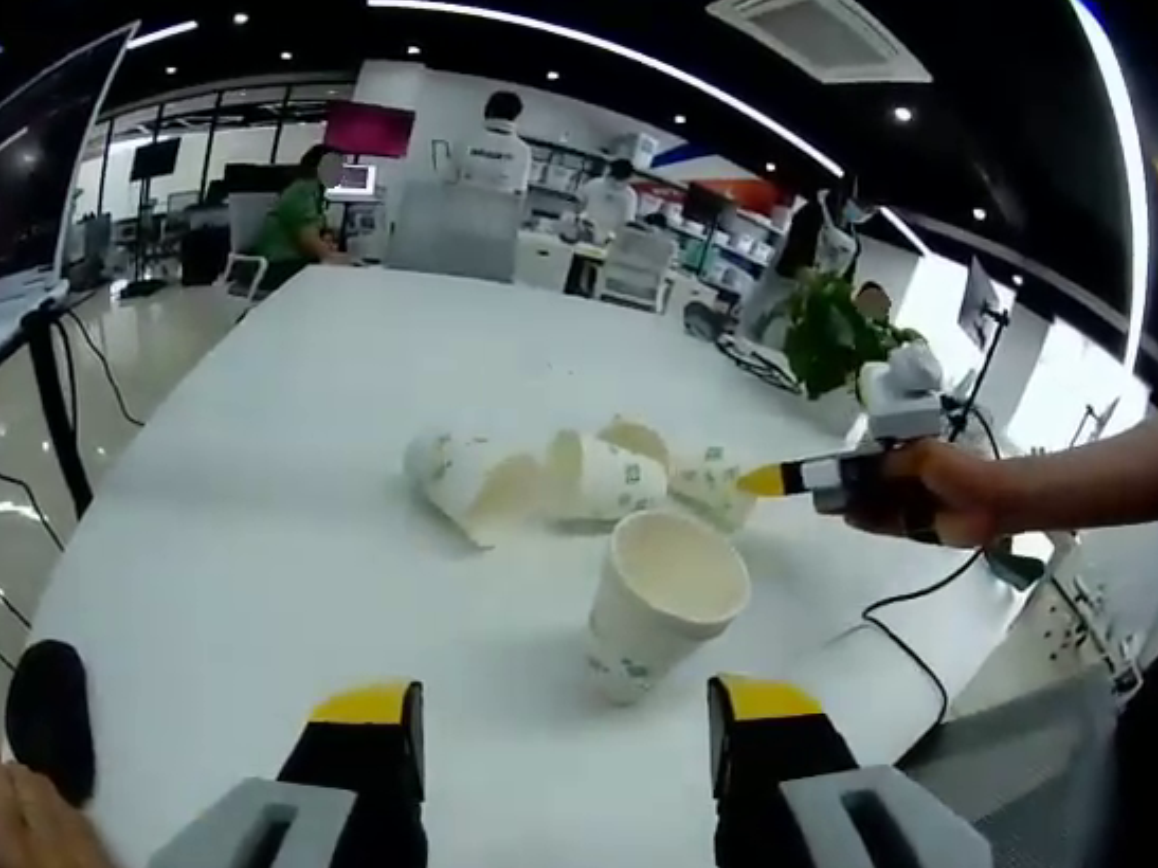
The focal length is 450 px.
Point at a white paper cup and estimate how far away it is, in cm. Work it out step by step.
Position in the image: (674, 583)
Opposite edges: (589, 643), (723, 536)
Span in the image = sqrt((723 - 589)^2 + (643 - 536)^2) = 171 px
Actual span ≈ 9.0 cm
Distance = focal length * actual span / span in the image = 450 * 9.0 / 171 = 23.7 cm
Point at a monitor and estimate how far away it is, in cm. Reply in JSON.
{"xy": [360, 128], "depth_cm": 182.4}
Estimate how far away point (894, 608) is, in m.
0.37
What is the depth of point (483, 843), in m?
0.15
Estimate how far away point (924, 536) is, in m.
0.28
